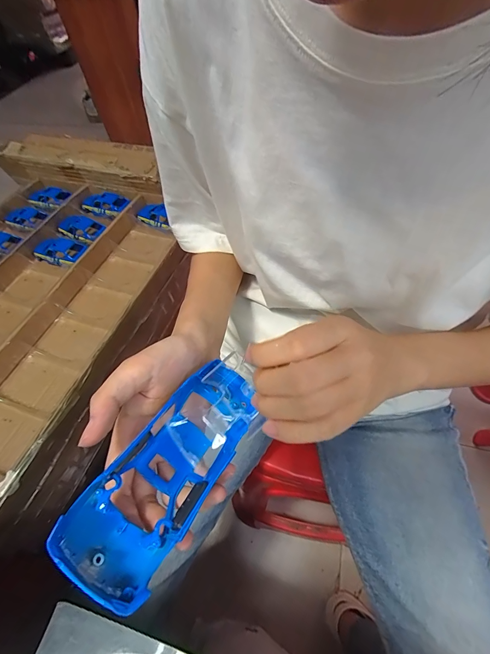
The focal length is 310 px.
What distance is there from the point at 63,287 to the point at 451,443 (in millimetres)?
648

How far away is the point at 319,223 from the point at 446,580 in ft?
1.264

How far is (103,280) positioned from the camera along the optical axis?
594mm

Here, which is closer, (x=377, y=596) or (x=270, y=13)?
(x=270, y=13)

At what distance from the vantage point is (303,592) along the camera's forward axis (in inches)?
28.36

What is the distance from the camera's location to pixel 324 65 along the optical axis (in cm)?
16.6

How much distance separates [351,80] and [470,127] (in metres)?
0.067

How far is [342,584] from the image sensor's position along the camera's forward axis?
2.449ft

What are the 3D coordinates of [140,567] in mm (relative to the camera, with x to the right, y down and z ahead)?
(-53, 121, 158)

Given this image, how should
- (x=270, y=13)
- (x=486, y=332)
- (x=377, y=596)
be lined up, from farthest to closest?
(x=377, y=596)
(x=486, y=332)
(x=270, y=13)

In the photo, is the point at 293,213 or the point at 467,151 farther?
the point at 293,213

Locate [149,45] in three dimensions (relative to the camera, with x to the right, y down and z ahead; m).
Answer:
(-0.064, -0.190, 0.210)

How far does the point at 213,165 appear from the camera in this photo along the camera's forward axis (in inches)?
10.29

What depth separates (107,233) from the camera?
24.59 inches

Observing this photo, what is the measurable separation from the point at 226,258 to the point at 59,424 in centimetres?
30.6

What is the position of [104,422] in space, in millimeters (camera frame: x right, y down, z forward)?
(-76, 51, 169)

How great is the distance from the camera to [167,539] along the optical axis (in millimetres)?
168

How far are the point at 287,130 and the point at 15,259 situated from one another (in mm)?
629

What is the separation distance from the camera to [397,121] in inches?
6.89

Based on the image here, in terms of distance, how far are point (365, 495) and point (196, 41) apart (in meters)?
0.468

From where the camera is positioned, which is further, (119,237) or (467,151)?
(119,237)

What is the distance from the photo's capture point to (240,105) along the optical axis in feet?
0.690

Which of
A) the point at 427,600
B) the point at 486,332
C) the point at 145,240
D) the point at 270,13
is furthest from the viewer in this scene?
the point at 145,240
